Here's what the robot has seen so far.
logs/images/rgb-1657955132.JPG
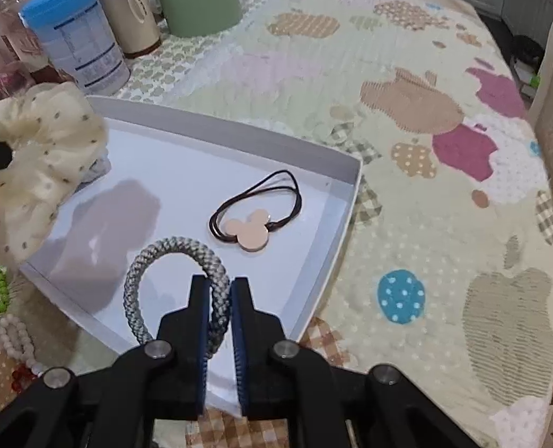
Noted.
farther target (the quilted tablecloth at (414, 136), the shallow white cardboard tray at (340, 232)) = The quilted tablecloth
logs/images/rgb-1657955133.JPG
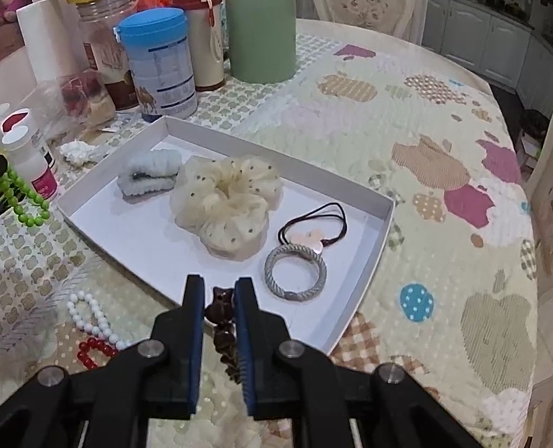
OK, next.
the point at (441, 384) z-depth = 246 millimeters
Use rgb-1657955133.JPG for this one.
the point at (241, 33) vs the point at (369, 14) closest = The point at (241, 33)
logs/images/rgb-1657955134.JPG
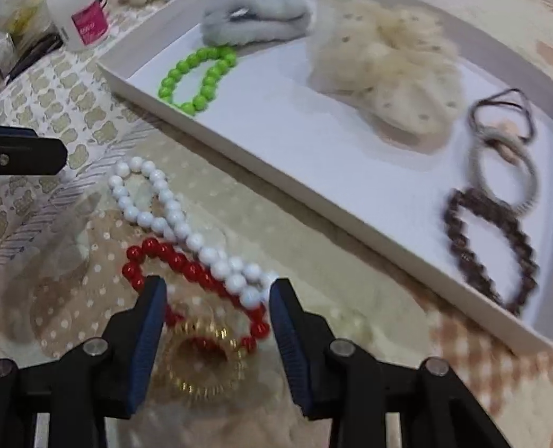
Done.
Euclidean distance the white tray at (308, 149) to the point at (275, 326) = 108 millimeters
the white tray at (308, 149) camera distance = 184 millimeters
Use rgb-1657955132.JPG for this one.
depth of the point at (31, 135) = 159 millimeters
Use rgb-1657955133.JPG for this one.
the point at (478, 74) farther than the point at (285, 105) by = 2019 millimeters
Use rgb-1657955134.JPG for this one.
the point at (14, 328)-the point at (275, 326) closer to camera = The point at (275, 326)
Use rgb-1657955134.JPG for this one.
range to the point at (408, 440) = 65 millimeters
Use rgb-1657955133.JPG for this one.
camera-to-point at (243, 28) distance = 492 millimeters
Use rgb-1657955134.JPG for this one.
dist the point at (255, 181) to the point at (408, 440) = 147 millimeters
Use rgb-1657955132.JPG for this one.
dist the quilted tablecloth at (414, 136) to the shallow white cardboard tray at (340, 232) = 150 millimeters
